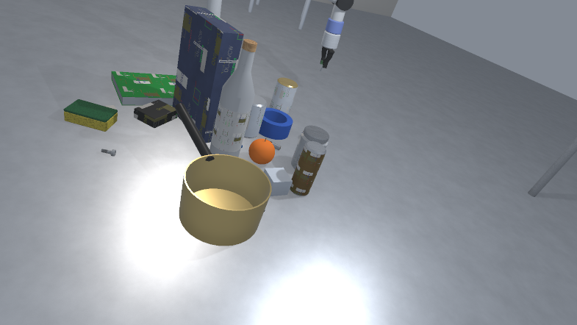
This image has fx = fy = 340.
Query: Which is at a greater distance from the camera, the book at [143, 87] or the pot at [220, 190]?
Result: book
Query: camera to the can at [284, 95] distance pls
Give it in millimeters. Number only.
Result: 1146
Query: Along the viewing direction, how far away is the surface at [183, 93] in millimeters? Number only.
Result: 923
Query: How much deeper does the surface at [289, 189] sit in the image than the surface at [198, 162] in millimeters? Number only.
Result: 158
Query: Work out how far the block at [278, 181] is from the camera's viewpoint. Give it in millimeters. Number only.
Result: 789
